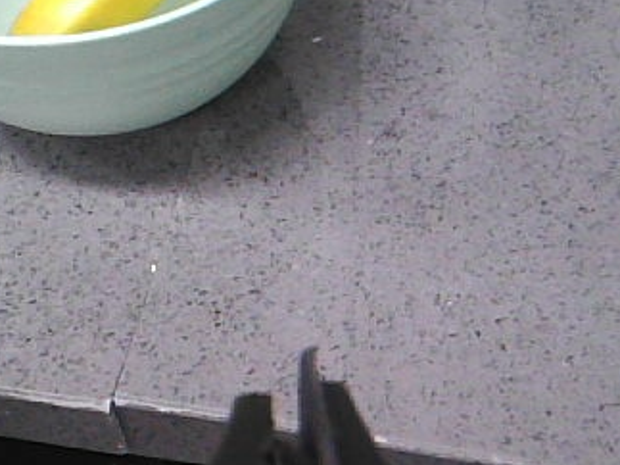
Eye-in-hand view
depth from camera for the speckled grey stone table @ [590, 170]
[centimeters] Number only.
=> 39.9
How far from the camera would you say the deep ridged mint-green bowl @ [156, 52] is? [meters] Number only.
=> 0.326
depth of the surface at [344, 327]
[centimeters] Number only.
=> 35.4
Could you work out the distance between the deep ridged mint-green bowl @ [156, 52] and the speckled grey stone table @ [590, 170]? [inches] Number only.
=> 7.4
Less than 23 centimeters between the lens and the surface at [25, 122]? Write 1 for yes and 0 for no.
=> 0
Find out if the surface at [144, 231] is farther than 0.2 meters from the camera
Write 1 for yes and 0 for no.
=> 1
